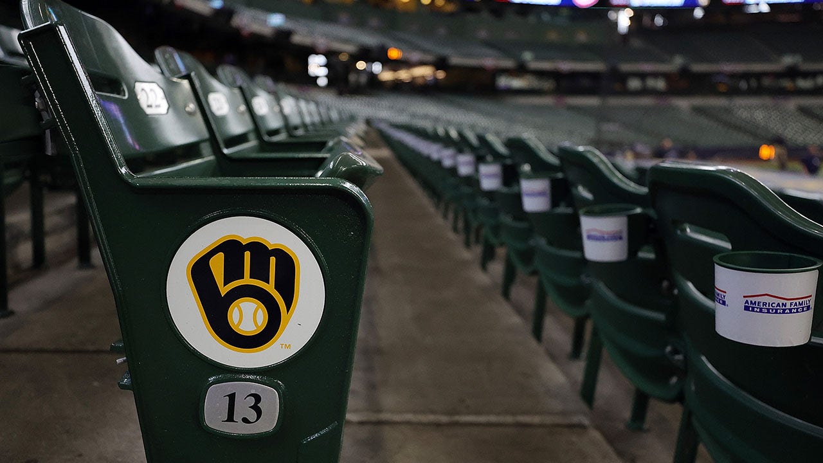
At what distance from the camera does the american family insurance cup at (607, 231) appear? Round it.
Answer:
about 1.7 metres
Compare the white circular logo background at (193, 311) with the molded plastic seat at (626, 292): which one is closer to the camera?
Answer:
the white circular logo background
depth of point (777, 225)
Round it.
Answer:
about 1.3 metres
